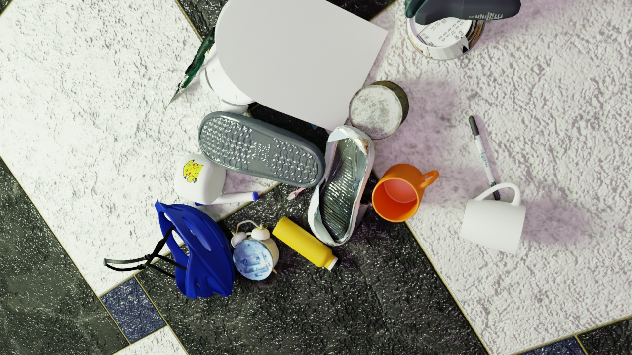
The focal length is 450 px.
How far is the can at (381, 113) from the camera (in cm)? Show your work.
Edge pixels: (395, 83), (363, 131)
Real size across the line of sight: about 9.7 cm
Size in pixels = sqrt((395 - 363)^2 + (131 - 83)^2) = 58 px
Distance = focal length * real size / size in pixels = 450 * 9.7 / 58 = 75.3 cm
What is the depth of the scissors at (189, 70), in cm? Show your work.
Edge pixels: (214, 26), (169, 104)
Real size across the line of sight: about 17.3 cm
Size in pixels = sqrt((214 - 169)^2 + (104 - 26)^2) = 90 px
Distance = focal length * real size / size in pixels = 450 * 17.3 / 90 = 86.5 cm
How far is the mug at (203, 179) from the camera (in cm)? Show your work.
Edge pixels: (174, 179), (225, 179)
Real size across the line of sight: about 10.3 cm
Size in pixels = 225 - 174 = 51 px
Distance = focal length * real size / size in pixels = 450 * 10.3 / 51 = 90.9 cm
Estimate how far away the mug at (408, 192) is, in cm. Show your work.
Edge pixels: (416, 167), (383, 219)
Real size across the line of sight: about 10.4 cm
Size in pixels = sqrt((416 - 383)^2 + (219 - 167)^2) = 62 px
Distance = focal length * real size / size in pixels = 450 * 10.4 / 62 = 75.5 cm
